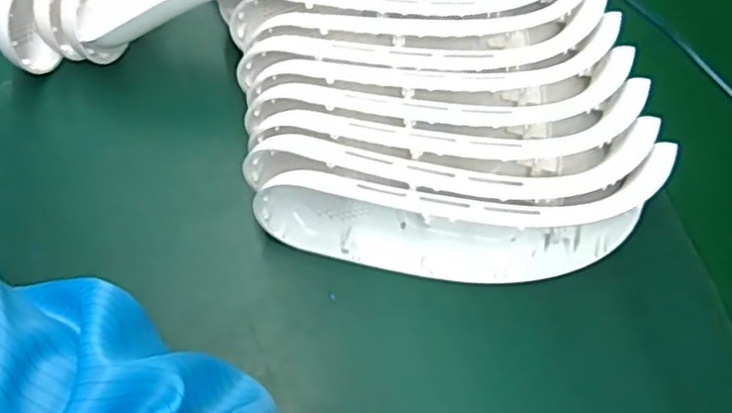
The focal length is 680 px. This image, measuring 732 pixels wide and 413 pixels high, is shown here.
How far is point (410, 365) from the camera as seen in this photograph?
325 millimetres

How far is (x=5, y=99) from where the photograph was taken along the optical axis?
15.06 inches

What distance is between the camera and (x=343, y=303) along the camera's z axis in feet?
1.107

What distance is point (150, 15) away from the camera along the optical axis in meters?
0.353

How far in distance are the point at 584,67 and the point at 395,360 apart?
6.97 inches

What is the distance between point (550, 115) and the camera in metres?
0.341

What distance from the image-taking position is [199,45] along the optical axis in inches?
16.08

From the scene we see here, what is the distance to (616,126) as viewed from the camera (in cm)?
34.4

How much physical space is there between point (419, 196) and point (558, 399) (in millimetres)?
114

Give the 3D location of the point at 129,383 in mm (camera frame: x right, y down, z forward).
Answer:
(-82, 61, 232)

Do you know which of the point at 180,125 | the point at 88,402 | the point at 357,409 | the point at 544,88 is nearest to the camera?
the point at 88,402

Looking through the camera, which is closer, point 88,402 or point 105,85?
point 88,402

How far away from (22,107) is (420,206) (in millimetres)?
238

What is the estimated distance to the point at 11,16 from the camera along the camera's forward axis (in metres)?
0.355

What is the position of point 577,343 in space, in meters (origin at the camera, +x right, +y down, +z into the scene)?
(0.101, 0.066, 0.333)

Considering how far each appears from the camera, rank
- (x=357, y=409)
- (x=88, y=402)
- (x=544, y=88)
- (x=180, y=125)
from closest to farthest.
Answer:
(x=88, y=402)
(x=357, y=409)
(x=544, y=88)
(x=180, y=125)

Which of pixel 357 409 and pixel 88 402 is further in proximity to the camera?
pixel 357 409

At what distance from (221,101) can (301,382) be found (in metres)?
0.169

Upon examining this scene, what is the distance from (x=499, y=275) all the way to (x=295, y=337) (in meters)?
0.105

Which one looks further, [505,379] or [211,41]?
[211,41]

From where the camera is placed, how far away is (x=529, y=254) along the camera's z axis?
345 mm

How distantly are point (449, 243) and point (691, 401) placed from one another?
0.133 metres

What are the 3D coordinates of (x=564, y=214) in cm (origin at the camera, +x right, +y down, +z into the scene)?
(8.9, 0.4, 31.2)
